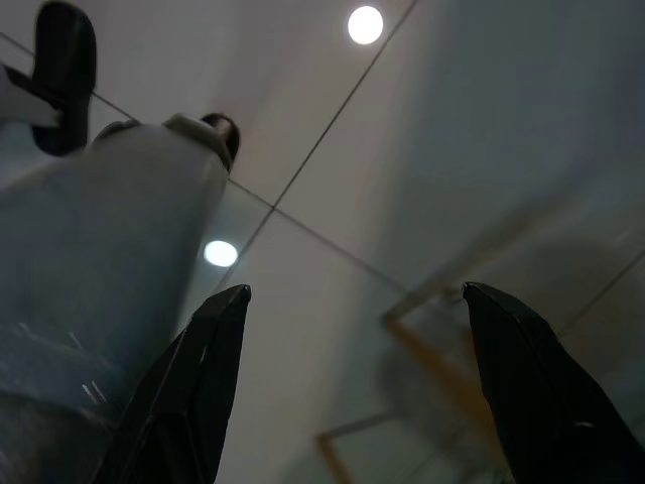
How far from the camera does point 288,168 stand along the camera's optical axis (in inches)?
22.88

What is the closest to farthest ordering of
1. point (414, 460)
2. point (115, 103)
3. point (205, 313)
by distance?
point (205, 313), point (115, 103), point (414, 460)

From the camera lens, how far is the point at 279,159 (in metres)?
0.58

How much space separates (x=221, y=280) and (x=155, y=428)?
56.4 cm

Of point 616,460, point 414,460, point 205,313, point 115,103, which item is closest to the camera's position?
point 616,460

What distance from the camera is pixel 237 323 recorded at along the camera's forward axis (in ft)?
0.34

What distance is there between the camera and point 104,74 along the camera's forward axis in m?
0.54

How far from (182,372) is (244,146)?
0.52 meters

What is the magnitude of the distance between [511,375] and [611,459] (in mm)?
25

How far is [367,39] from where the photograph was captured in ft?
1.78

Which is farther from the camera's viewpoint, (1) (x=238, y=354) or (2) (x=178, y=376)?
(1) (x=238, y=354)

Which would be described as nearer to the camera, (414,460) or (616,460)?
(616,460)

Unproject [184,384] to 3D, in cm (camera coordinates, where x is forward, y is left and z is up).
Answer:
(7.3, 2.5, -2.6)

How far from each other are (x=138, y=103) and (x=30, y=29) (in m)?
0.17

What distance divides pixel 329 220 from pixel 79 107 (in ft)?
1.16

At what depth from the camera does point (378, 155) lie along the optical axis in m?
0.58

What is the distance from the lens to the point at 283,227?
605 millimetres

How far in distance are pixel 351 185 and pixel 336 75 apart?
0.15 meters

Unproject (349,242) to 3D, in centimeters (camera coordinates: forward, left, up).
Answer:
(61.9, -3.9, -0.9)

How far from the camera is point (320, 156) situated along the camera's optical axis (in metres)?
0.58

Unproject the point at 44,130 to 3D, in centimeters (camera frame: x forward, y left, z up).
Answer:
(48.1, 33.0, 12.6)

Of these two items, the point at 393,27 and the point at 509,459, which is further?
the point at 393,27

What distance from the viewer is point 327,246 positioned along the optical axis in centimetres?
61.9
